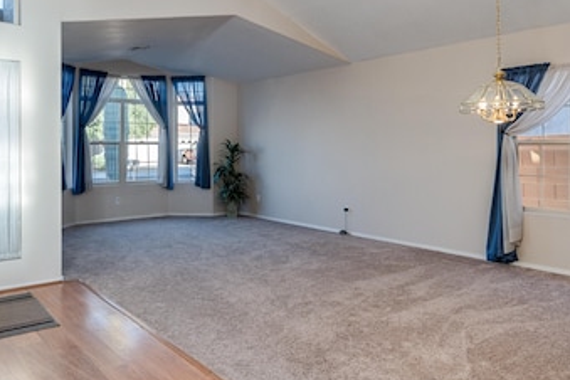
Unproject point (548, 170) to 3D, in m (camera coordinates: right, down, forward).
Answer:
(2.87, -0.23, 5.16)

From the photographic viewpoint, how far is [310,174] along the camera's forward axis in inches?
313

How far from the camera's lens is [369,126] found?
22.5ft

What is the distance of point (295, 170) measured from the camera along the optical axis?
8266mm

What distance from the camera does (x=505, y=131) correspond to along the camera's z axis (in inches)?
208

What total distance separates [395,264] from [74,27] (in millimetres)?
4374

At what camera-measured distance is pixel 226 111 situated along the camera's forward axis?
30.9ft

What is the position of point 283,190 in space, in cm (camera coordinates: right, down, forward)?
(-3, -1, 857)

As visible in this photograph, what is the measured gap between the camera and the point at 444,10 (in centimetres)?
508

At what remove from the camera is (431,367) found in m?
2.95

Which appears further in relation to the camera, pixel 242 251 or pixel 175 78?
pixel 175 78

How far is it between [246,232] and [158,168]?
2.78 m

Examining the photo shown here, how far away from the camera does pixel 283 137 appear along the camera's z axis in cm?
843

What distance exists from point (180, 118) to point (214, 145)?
0.85m

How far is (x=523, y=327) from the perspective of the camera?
359cm

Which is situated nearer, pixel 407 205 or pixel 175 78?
pixel 407 205

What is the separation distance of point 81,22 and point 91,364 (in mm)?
3336

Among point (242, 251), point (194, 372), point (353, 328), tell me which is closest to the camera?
point (194, 372)

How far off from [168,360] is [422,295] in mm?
2378

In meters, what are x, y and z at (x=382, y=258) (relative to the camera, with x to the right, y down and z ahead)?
(1.17, 0.80, 5.78)

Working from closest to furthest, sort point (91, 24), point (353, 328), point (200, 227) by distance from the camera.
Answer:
point (353, 328) < point (91, 24) < point (200, 227)

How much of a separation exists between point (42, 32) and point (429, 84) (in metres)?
4.49

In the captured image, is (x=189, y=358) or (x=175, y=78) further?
(x=175, y=78)
